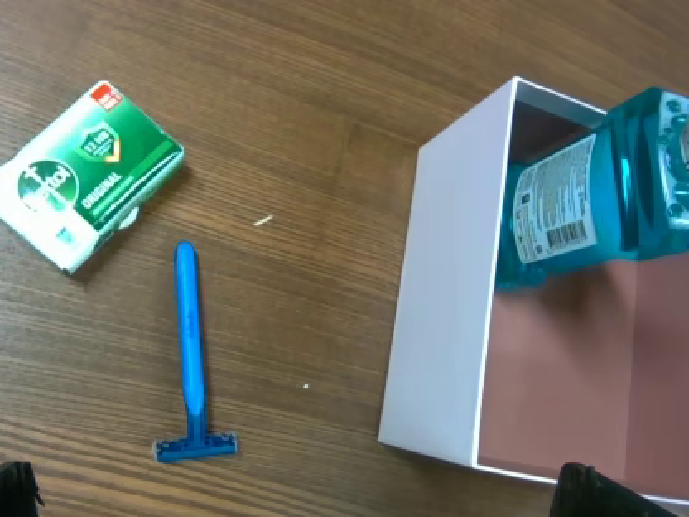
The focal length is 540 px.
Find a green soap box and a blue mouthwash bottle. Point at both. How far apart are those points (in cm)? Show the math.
Green soap box: pixel (77, 181), depth ≈ 25.9 cm
Blue mouthwash bottle: pixel (611, 199), depth ≈ 25.4 cm
Gap across the image ≈ 25.6 cm
Depth gap = 25.9 − 25.4 = 0.5 cm
Total distance = √(gap across the image² + depth gap²) = √(25.6² + 0.5²) = 25.6 cm
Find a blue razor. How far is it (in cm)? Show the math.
Position in the image: (202, 444)
Edge pixels: (196, 254), (196, 458)
Size in the image = 458 − 254 = 204 px
Real size ≈ 10.9 cm
Distance from the camera = focal length × real size ÷ size in the image = 540 × 10.9 ÷ 204 = 28.9 cm
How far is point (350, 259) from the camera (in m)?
0.326
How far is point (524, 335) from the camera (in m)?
0.355
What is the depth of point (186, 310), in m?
0.281
